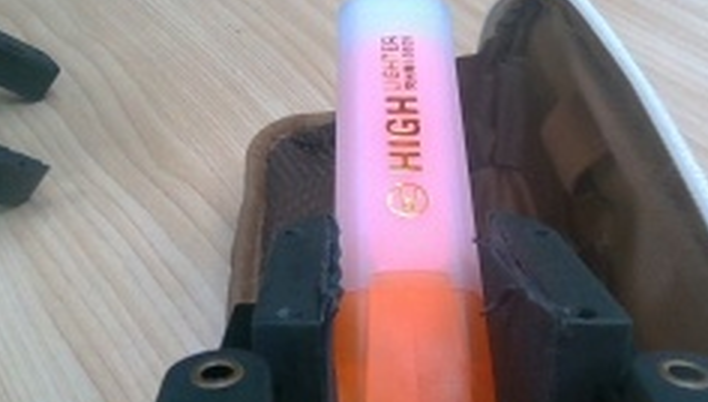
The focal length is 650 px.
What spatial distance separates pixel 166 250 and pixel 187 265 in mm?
13

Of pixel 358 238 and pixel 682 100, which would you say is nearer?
pixel 358 238

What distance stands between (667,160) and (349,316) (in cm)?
7.4

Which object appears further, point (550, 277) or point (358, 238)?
point (358, 238)

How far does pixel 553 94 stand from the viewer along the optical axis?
187 mm

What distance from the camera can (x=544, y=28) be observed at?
199mm

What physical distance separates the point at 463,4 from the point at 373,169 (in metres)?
0.31

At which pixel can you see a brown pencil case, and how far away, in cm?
[559,154], 17.3 cm

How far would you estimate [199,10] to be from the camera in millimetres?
391

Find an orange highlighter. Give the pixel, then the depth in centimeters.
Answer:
[412, 277], 9.7 centimeters

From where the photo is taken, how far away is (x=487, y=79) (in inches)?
9.54

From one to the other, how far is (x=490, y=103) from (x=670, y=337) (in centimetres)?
13.5

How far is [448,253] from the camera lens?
0.10 metres

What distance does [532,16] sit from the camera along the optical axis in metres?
0.21

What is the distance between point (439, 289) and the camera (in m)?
0.10

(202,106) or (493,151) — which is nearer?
(493,151)

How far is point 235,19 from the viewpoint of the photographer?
0.39 m

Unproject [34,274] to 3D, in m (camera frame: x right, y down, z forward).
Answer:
(-0.124, 0.029, 0.252)

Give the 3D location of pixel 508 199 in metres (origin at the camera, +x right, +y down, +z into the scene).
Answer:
(0.062, 0.000, 0.260)
